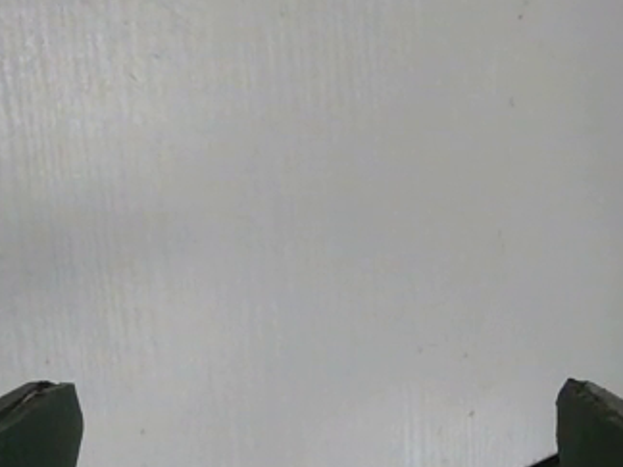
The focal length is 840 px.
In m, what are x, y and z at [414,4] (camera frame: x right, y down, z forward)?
(0.036, -0.080, 0.301)

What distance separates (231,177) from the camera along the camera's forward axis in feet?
0.89

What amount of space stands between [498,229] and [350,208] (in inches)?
3.15

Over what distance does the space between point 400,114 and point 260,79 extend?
0.199 feet

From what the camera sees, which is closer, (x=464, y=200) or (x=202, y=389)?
(x=202, y=389)

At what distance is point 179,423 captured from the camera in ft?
0.91

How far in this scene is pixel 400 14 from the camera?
298 millimetres

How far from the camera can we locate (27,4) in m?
0.23

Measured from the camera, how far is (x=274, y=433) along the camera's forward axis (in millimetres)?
301

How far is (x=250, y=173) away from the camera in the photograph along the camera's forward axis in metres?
0.28

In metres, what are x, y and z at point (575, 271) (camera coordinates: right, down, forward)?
(0.123, 0.019, 0.384)

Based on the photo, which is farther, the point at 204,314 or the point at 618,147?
the point at 618,147

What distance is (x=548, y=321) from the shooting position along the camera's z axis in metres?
0.38

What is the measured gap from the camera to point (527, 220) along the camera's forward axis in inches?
14.09

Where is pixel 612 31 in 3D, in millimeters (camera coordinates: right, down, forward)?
(130, -87, 365)

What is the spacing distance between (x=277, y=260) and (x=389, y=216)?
0.165ft

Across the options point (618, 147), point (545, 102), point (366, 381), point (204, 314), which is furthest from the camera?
point (618, 147)

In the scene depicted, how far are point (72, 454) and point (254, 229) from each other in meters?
0.14

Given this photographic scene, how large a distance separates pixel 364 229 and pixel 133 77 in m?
0.10

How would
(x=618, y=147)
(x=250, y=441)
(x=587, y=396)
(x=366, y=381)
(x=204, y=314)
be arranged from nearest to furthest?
1. (x=587, y=396)
2. (x=204, y=314)
3. (x=250, y=441)
4. (x=366, y=381)
5. (x=618, y=147)

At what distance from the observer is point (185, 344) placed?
0.27 meters

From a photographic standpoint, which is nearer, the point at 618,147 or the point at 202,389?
the point at 202,389

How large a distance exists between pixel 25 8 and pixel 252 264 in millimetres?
106
